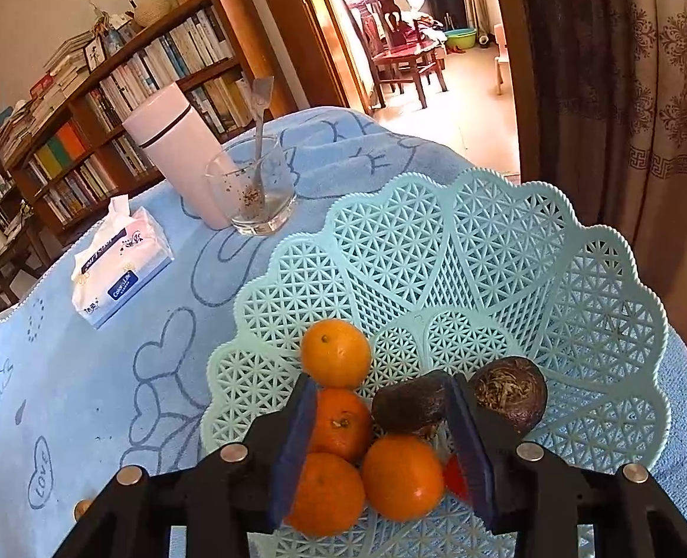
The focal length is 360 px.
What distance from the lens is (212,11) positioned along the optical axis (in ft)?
2.90

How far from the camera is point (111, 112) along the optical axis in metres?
1.17

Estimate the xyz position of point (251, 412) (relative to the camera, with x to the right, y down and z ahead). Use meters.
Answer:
(-0.051, 0.071, 0.183)

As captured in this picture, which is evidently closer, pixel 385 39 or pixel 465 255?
pixel 465 255

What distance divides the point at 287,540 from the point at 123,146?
1.65 m

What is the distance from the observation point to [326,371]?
0.571 feet

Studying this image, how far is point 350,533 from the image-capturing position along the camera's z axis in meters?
0.13

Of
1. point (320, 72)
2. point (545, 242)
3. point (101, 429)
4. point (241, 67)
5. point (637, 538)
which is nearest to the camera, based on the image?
point (637, 538)

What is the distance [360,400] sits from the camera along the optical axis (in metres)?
0.17

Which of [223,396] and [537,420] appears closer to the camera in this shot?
[537,420]

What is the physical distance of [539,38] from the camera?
2.100 feet

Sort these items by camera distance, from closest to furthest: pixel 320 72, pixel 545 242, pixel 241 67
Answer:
pixel 545 242, pixel 241 67, pixel 320 72

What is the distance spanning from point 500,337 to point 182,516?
16.7 cm

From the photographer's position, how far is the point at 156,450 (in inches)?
8.45

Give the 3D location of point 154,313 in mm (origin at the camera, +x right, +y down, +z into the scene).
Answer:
(-181, 31, 312)

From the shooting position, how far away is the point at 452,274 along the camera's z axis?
20.4cm

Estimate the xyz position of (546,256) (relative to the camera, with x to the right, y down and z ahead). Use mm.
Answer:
(101, -12, 162)

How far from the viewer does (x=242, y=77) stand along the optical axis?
3.425 feet

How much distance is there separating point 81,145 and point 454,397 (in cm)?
188.9

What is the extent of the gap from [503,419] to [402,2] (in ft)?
10.10

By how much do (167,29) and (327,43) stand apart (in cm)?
59.2

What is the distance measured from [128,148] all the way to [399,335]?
5.164ft

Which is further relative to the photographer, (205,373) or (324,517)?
(205,373)
